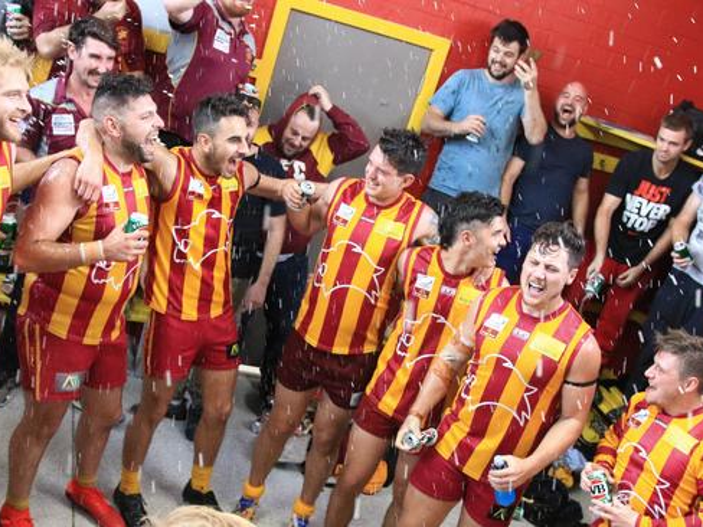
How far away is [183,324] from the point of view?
184 inches

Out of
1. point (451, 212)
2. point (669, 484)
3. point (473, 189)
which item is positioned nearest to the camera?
point (669, 484)

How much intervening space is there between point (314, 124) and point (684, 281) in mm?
2762

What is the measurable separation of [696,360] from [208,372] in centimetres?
224

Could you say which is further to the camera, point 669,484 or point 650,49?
point 650,49

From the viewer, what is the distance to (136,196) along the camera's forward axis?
14.0 feet

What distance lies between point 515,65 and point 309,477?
3.40 m

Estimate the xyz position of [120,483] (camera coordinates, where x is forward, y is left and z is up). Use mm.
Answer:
(4919, 1138, -1081)

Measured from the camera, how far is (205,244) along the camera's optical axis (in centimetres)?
467

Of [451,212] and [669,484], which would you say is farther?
[451,212]

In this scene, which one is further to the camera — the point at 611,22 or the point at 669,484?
the point at 611,22

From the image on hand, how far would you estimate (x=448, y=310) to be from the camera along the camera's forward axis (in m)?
4.65

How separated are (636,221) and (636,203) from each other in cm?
13

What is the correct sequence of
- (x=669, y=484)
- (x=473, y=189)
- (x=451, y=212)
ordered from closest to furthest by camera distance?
(x=669, y=484) < (x=451, y=212) < (x=473, y=189)

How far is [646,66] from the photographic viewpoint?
304 inches

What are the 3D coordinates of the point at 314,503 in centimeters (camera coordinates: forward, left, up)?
(504, 19, -121)

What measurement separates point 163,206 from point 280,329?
5.46 ft

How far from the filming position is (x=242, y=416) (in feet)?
20.0

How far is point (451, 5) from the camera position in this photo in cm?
721

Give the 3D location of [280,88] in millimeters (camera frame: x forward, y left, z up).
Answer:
(7109, 508, 1246)

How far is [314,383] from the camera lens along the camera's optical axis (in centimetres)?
493

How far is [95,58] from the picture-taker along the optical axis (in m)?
4.69

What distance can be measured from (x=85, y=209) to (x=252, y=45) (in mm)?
2317
